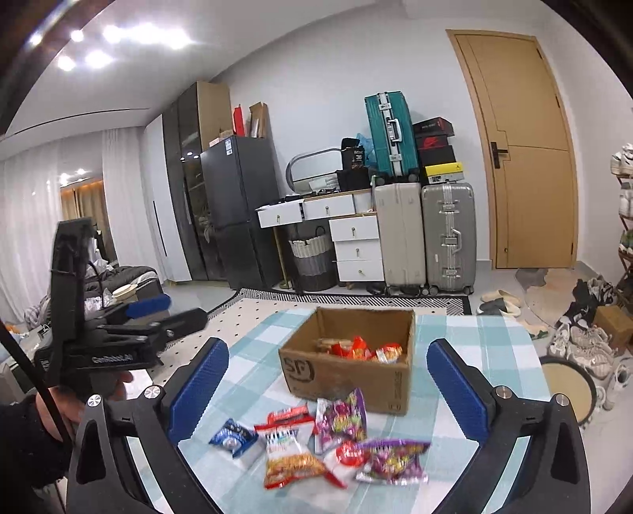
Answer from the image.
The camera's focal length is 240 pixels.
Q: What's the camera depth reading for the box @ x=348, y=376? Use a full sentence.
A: The estimated depth of the box @ x=348, y=376 from the camera is 0.37 metres.
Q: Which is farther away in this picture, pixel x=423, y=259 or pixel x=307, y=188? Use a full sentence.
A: Checking pixel x=423, y=259 against pixel x=307, y=188, the farther from the camera turns out to be pixel x=307, y=188.
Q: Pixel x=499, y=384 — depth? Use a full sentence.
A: The distance from the camera to pixel x=499, y=384 is 0.34 metres.
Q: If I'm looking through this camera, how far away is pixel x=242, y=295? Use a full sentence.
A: In camera coordinates, pixel x=242, y=295 has a depth of 2.54 metres.
